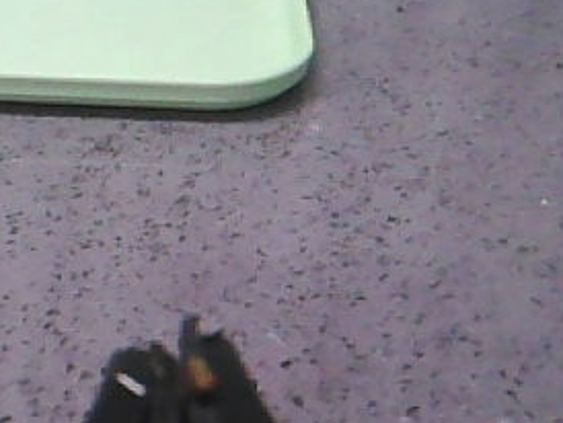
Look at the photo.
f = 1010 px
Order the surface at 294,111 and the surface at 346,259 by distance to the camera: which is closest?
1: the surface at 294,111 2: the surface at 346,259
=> 2
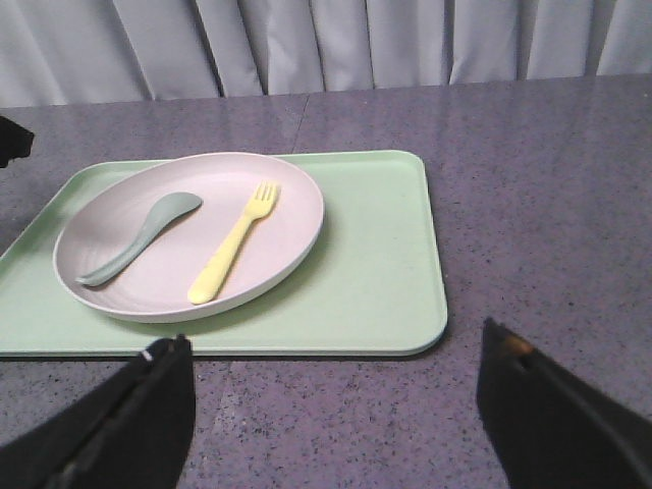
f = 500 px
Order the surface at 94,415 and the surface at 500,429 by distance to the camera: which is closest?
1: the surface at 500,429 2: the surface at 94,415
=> 2
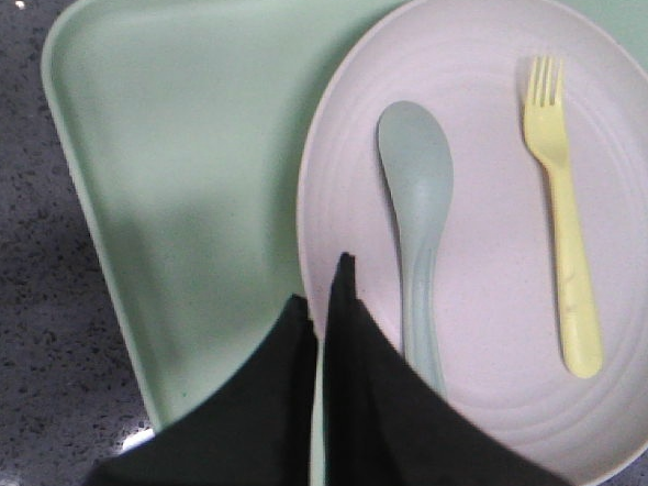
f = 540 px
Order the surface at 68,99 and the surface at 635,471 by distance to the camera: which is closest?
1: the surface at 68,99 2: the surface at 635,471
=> 1
